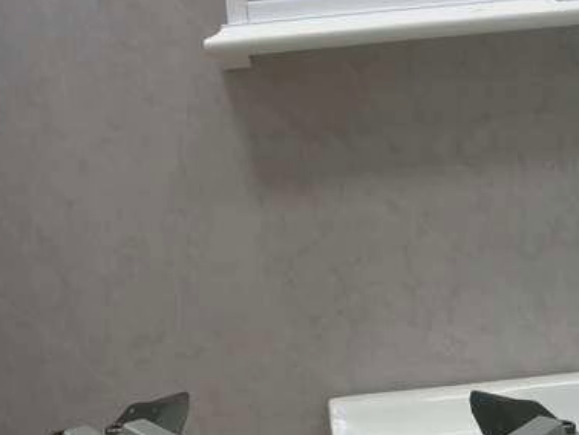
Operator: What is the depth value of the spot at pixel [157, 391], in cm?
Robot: 67.4 centimetres.
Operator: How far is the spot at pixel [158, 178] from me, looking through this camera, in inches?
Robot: 25.3 inches.
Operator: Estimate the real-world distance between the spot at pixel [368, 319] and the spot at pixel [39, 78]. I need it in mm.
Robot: 428 millimetres.
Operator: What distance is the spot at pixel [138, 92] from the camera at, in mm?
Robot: 631 millimetres.
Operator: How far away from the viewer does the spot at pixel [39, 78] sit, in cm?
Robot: 62.9 centimetres.
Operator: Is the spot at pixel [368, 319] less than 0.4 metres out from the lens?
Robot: No.
